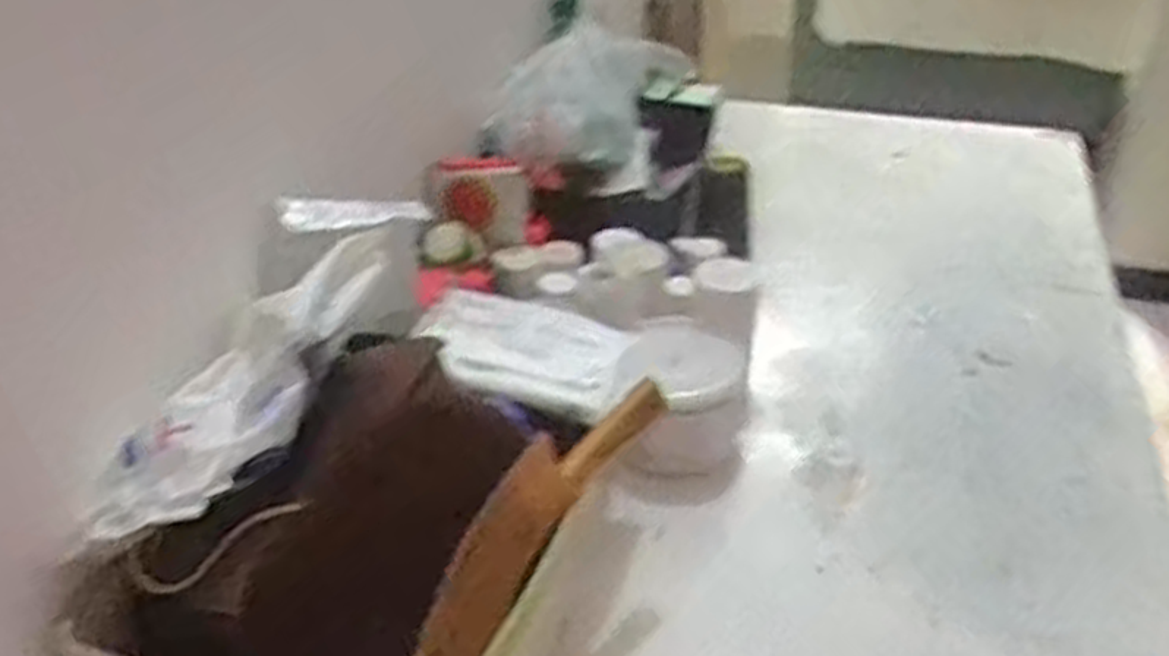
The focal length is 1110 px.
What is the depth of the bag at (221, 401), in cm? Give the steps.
Edge pixels: (388, 226), (103, 539)
Actual size ≈ 22.1 cm
Size in the image = √((388 − 103)² + (539 − 226)²) = 423 px
Distance = focal length × actual size ÷ size in the image = 1110 × 22.1 ÷ 423 = 58.0 cm
